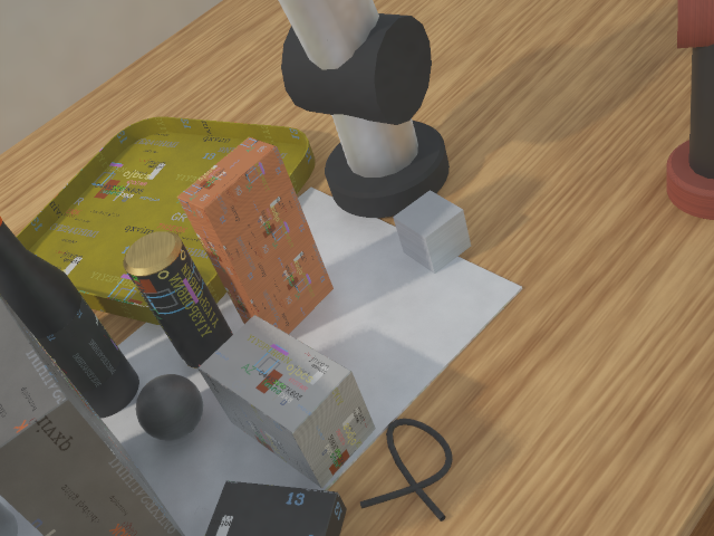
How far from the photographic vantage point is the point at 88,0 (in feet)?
3.899

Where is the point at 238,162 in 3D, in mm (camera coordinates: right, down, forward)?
(-98, -87, 678)

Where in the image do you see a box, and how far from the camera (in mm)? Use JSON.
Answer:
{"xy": [258, 236], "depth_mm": 699}

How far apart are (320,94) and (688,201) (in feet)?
1.155

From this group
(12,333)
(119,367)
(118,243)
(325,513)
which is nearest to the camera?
(12,333)

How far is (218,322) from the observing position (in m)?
0.749

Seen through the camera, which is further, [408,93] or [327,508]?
[408,93]

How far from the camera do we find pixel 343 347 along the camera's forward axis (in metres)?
0.743

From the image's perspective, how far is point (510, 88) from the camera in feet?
3.170

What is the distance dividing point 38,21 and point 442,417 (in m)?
0.844

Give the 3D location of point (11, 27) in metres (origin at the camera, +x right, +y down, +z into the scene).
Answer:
(-0.473, -0.329, 1.123)

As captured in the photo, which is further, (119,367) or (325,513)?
(119,367)

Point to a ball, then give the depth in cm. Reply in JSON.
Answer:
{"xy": [169, 407], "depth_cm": 68.0}

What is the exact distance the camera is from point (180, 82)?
3.901 feet

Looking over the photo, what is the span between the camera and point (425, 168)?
84.0 cm

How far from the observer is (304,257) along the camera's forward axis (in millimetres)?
751

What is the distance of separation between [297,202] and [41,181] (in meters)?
0.524

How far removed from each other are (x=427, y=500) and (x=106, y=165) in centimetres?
66.2

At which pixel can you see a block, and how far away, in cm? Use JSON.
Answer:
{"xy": [432, 231], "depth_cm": 75.1}

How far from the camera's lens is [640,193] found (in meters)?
0.788
